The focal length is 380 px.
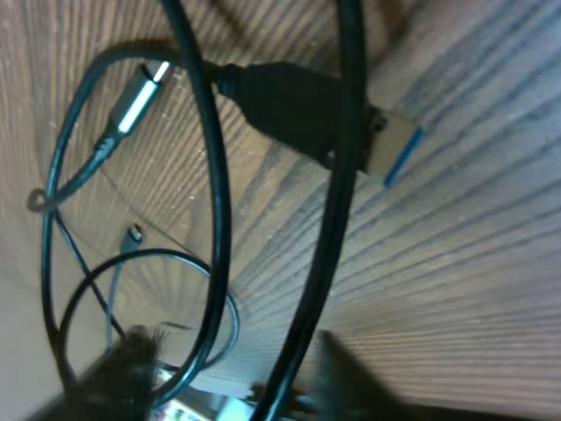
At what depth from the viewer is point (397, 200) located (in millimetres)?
126

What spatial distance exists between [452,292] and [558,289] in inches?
1.28

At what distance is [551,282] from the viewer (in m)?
0.127

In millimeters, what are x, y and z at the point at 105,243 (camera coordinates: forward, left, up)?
(281, 136, -26)

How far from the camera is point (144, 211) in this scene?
20.9cm

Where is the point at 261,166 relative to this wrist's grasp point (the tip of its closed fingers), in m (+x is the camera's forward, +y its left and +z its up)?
(0.046, -0.003, 0.051)

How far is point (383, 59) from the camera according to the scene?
0.303 feet

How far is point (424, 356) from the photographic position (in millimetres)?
203

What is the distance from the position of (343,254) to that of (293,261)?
0.029 metres

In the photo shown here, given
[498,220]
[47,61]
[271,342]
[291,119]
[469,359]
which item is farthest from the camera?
[271,342]

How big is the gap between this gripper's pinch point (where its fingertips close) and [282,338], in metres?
0.190

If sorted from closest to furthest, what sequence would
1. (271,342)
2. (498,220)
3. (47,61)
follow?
(498,220) < (47,61) < (271,342)

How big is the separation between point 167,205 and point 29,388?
2.428 feet

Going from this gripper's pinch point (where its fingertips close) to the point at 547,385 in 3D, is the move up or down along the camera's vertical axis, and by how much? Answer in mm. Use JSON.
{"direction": "down", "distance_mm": 41}

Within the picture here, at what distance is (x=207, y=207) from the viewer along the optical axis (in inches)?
7.00

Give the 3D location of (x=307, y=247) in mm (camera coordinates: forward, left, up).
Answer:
(168, -11, -16)

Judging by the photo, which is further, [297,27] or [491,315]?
[491,315]

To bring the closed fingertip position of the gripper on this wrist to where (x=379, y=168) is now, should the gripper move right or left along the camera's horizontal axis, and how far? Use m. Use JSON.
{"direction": "right", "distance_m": 0.031}

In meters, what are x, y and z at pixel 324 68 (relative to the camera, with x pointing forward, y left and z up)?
(0.100, -0.011, 0.037)

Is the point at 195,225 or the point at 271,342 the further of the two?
the point at 271,342

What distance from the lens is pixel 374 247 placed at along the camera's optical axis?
149mm

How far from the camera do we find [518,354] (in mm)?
166

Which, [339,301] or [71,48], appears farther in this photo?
[339,301]

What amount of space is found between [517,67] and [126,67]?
113 millimetres

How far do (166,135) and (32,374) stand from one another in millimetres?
788

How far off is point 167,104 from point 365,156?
0.082m

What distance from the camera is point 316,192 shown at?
138mm
